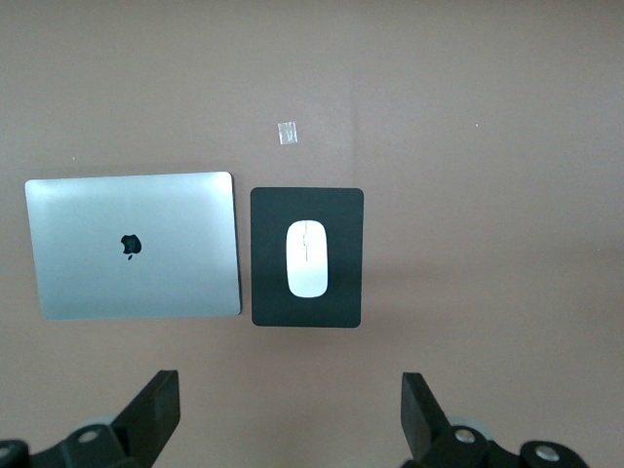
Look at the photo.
How long do you think the mouse is?
(a) 3.0 cm
(b) 5.7 cm
(c) 21.2 cm
(d) 11.0 cm
d
What's the grasp width for the mouse?
(a) 16.5 cm
(b) 3.4 cm
(c) 5.7 cm
(d) 9.7 cm
c
From where this photo was taken, how far away is the mouse?
(a) 89.9 cm
(b) 53.0 cm
(c) 31.2 cm
(d) 152.5 cm
b
